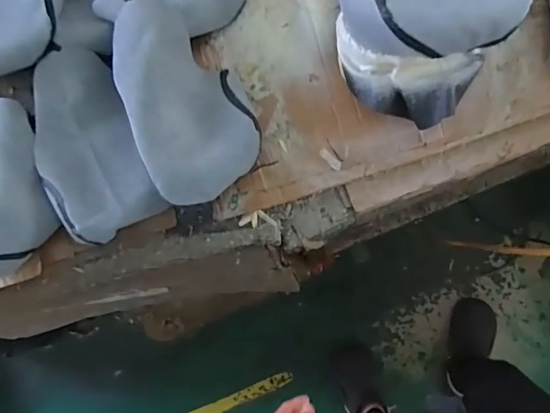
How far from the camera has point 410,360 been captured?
134.2 cm

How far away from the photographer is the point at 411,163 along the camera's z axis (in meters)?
0.701

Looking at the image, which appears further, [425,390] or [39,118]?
[425,390]

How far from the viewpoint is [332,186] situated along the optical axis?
2.294 feet

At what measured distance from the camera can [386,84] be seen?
25.01 inches

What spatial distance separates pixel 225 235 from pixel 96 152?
22.1cm

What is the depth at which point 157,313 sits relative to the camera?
1447mm

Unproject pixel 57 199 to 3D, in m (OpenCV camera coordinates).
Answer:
(-0.299, -0.007, 0.674)

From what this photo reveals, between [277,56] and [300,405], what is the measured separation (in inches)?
20.85

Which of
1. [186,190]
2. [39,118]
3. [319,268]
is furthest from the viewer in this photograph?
[319,268]

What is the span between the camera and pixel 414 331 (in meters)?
1.360

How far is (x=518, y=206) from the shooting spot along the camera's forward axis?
1365 millimetres

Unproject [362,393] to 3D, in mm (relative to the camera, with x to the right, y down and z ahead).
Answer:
(254, 542, 1321)

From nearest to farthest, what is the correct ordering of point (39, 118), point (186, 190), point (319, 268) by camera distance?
point (186, 190) < point (39, 118) < point (319, 268)

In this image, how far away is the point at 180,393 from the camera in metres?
1.459

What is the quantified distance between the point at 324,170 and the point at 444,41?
0.792ft

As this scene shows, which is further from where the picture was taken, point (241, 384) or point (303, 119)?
point (241, 384)

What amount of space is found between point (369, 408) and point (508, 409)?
0.573 meters

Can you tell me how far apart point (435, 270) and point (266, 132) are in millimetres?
873

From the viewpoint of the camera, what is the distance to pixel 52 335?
1458 mm

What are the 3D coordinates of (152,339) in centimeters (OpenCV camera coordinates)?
(-37.4, 40.9, 144.1)

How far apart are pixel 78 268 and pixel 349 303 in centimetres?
84.7

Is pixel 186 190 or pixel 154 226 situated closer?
pixel 186 190
